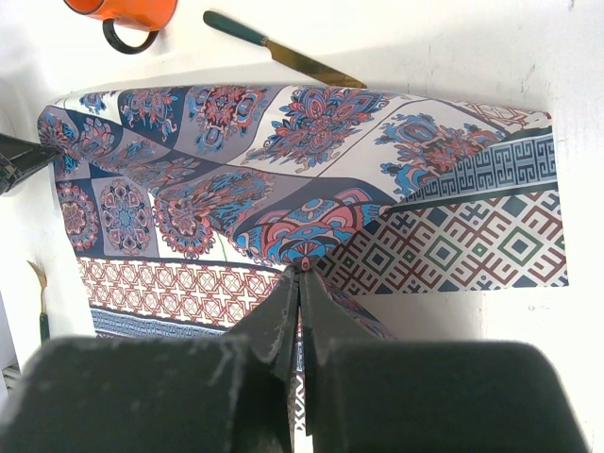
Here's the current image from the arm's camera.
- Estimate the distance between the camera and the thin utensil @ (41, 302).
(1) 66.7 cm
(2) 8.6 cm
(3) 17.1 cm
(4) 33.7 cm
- (1) 66.7 cm
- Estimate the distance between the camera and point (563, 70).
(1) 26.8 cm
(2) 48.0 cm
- (1) 26.8 cm
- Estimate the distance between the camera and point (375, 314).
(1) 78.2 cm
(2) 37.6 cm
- (2) 37.6 cm
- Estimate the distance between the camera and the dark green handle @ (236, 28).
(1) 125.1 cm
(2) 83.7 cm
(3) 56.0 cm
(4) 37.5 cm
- (4) 37.5 cm
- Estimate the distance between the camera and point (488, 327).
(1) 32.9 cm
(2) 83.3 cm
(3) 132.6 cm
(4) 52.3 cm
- (1) 32.9 cm
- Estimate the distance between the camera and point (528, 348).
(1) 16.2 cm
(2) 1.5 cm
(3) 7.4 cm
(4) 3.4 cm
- (4) 3.4 cm
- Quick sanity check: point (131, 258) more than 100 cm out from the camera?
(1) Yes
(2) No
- (2) No
